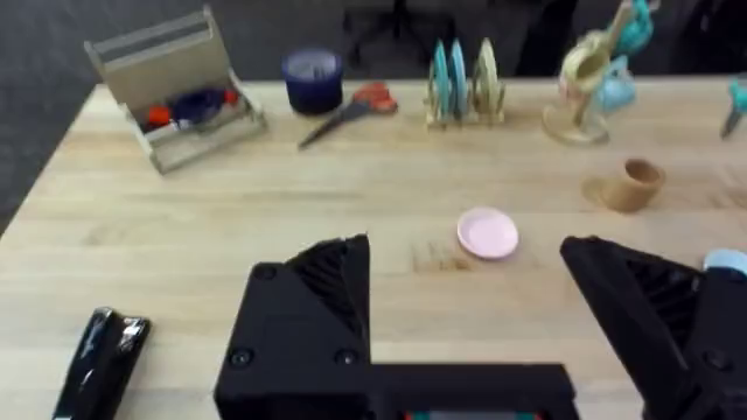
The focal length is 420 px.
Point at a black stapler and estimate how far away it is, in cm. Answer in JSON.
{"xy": [100, 362], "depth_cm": 42.0}
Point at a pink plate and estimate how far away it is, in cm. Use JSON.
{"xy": [487, 233], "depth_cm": 56.2}
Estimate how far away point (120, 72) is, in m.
0.61
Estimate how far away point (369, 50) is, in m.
2.34
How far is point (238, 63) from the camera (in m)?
2.26
